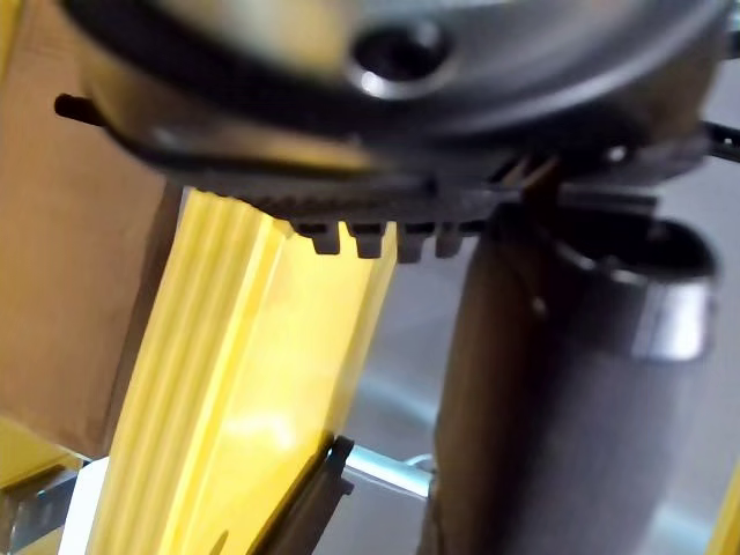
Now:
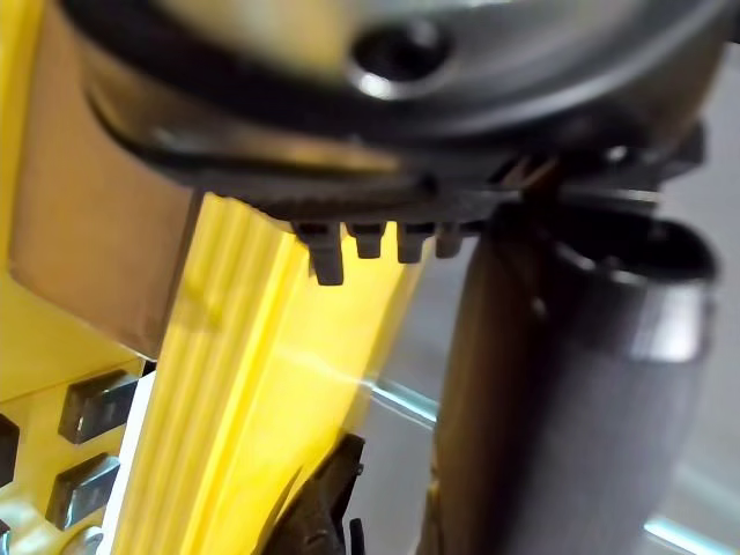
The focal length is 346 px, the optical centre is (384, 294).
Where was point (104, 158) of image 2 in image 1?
[52, 265]
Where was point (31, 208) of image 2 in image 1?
out of view
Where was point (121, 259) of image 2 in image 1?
[67, 359]
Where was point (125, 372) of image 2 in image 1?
[63, 468]
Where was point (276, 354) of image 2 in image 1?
[216, 466]
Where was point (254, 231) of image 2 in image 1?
[192, 371]
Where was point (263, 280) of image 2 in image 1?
[200, 410]
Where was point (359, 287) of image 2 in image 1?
[295, 385]
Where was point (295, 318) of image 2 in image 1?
[232, 431]
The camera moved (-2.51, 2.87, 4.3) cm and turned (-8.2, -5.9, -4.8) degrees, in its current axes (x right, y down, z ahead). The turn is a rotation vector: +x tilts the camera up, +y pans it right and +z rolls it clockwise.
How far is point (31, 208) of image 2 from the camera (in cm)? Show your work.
Match in image 1: out of view, so can't triangulate
Estimated depth ≈ 45.8 cm
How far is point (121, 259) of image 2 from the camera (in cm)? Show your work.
Match in image 1: (67, 359)
Lens distortion: small
Corrected for the turn = (67, 359) rotated by (8.2, 5.9, 4.8) degrees = (128, 283)
Disparity in y = 283 − 259 = 24 px
Pixels from centre = 283 − 294 = -11 px
Depth = (focal length × move down − pixels from centre × move ahead) / disparity = (346 × 2.87 − (-11) × 4.3) / 24 = (993.02 − (-47.3)) / 24 = 1040.32 / 24 = 43.3 cm
